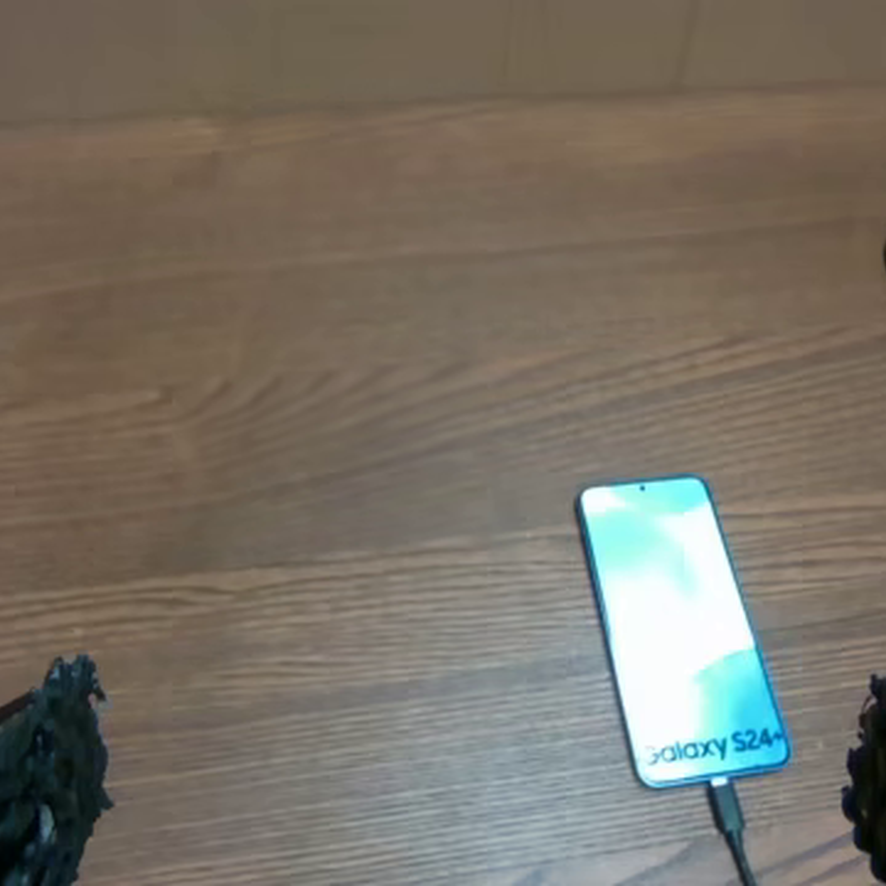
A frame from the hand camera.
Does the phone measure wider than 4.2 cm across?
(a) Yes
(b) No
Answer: a
